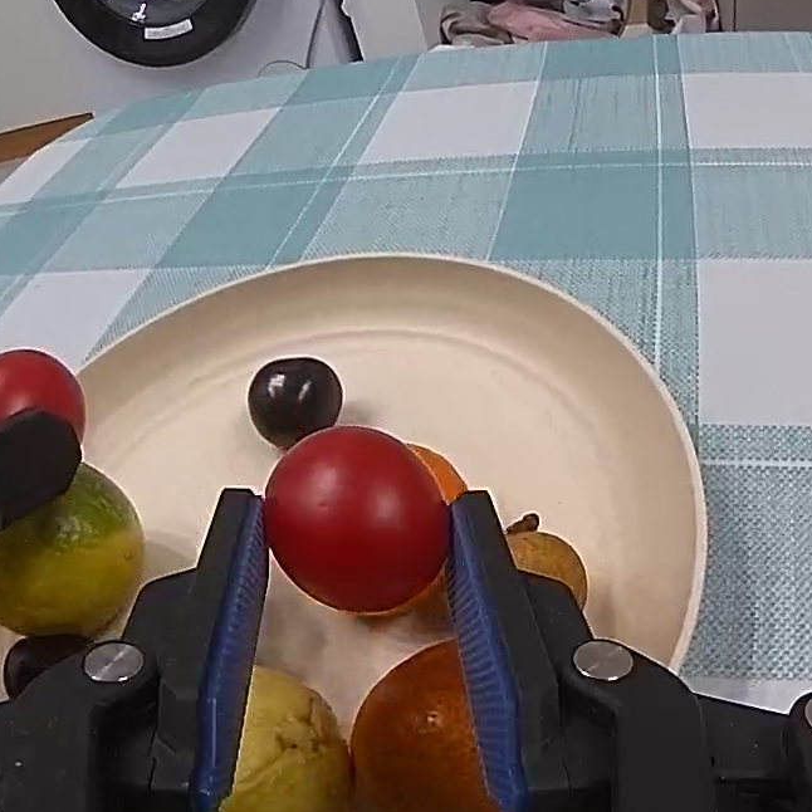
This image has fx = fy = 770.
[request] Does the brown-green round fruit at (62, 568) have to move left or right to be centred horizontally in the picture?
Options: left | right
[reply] right
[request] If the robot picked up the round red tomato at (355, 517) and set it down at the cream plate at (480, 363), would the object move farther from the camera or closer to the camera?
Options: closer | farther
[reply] farther
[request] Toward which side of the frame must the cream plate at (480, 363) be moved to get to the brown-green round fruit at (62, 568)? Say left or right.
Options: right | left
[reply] left
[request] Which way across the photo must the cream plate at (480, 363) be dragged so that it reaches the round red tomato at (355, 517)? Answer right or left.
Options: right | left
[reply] left
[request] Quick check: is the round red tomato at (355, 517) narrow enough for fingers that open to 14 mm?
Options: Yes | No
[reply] No
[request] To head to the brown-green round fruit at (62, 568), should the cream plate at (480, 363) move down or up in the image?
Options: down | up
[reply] down
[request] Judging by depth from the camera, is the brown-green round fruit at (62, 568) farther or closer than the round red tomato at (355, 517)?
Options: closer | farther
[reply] farther
